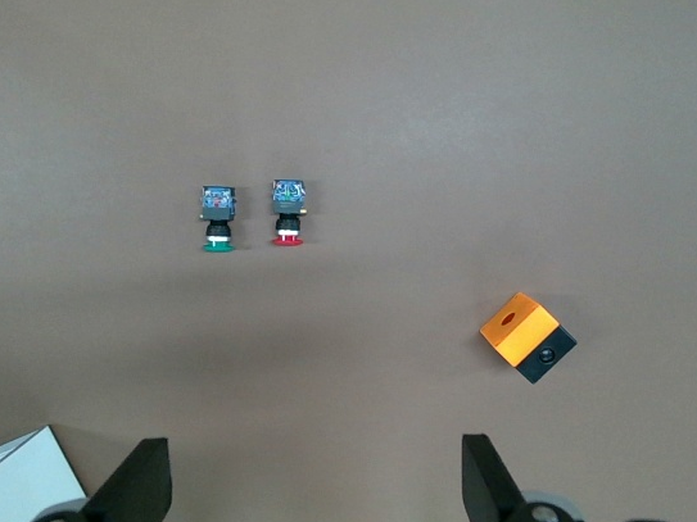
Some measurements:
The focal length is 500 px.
Relative to the camera, the red button near [286, 216] sits at a depth of 59 centimeters.
In this image, the depth of the spot at [361, 461] is roughly 67 centimeters.
Checking the spot at [150, 467] against the spot at [67, 60], the farther from the camera turns out to be the spot at [67, 60].
From the lens, the spot at [223, 116] is about 60 centimeters away.
